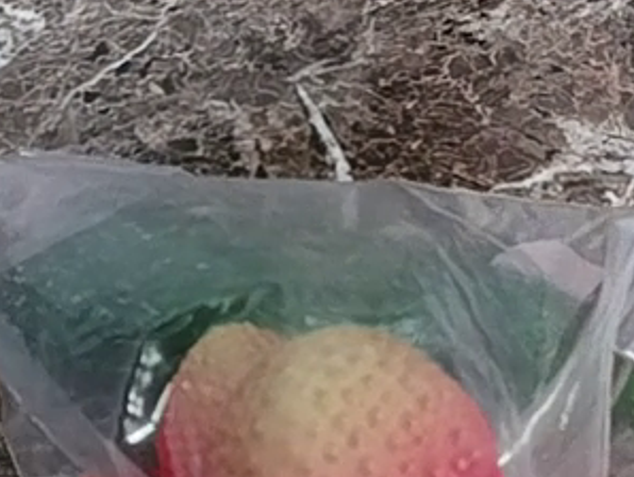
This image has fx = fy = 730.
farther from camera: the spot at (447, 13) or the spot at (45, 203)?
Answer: the spot at (447, 13)
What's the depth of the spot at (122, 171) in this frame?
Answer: around 18.2 cm
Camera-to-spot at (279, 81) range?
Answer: around 20.4 cm
